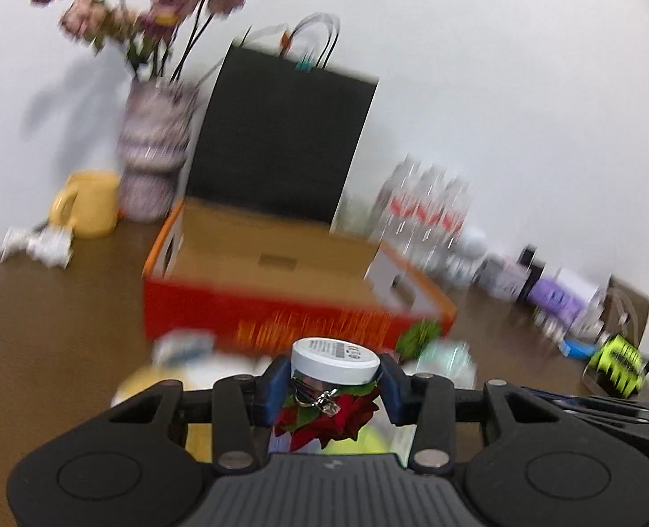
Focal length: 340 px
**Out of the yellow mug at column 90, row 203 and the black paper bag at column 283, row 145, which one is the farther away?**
The farther one is the black paper bag.

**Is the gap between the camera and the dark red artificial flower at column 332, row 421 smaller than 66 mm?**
No

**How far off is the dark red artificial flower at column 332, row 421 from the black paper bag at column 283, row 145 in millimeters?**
Just about 477 mm.

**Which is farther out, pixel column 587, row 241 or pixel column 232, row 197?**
Pixel column 587, row 241, by depth.

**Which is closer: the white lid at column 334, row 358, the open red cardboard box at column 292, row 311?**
The nearer one is the white lid.

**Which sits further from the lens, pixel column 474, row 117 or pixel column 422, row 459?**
I think pixel column 474, row 117.

